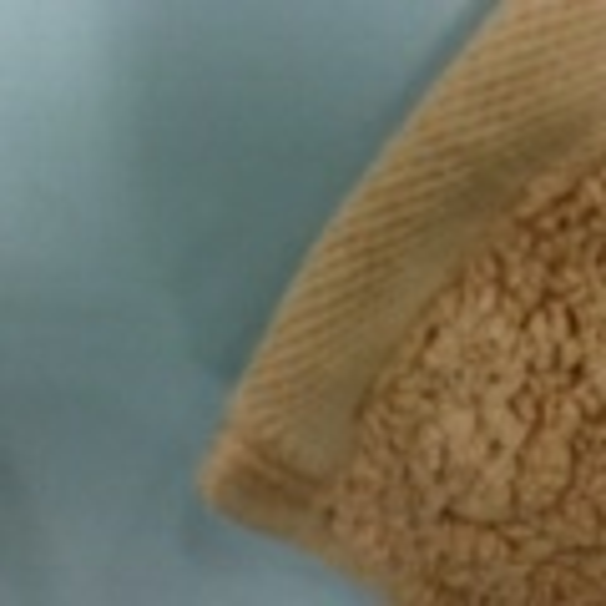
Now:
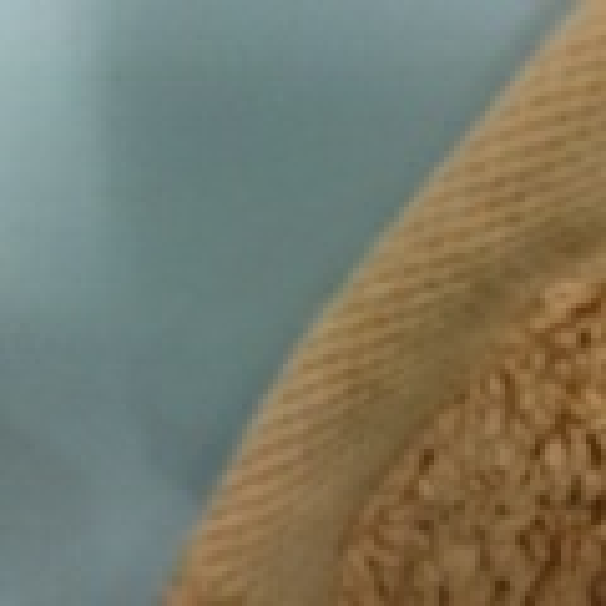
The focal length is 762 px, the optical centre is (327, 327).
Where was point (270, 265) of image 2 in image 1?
[293, 169]
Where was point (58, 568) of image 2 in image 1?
[109, 444]
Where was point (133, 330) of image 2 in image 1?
[176, 229]
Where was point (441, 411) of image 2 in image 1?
[443, 291]
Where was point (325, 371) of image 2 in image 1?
[346, 250]
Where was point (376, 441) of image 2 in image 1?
[388, 315]
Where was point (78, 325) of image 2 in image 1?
[128, 224]
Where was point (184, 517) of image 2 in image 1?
[219, 398]
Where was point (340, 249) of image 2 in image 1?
[354, 155]
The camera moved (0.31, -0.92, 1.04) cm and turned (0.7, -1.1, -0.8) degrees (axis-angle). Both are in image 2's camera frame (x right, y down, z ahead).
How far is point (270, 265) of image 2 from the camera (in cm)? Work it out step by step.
Match in image 1: (293, 169)
Lens distortion: small
With the camera's turn undone = (293, 169) rotated by (-0.7, 1.1, 0.8) degrees = (310, 178)
Disparity in y = 178 - 265 = -87 px
Pixels from centre = 178 - 327 = -149 px
Depth = (focal length · move down - pixels from centre · move ahead) / disparity = (762 · (-0.92) - (-149) · 1.04) / (-87) = (-701.04 - (-154.96)) / (-87) = -546.08 / (-87) = 6.3 cm
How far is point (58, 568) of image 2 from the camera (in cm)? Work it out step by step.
Match in image 1: (109, 444)
Lens distortion: small
With the camera's turn undone = (109, 444) rotated by (-0.7, 1.1, 0.8) degrees = (123, 450)
Disparity in y = 450 - 568 = -118 px
Pixels from centre = 450 - 327 = 123 px
Depth = (focal length · move down - pixels from centre · move ahead) / disparity = (762 · (-0.92) - 123 · 1.04) / (-118) = (-701.04 - 127.92) / (-118) = -828.96 / (-118) = 7.0 cm
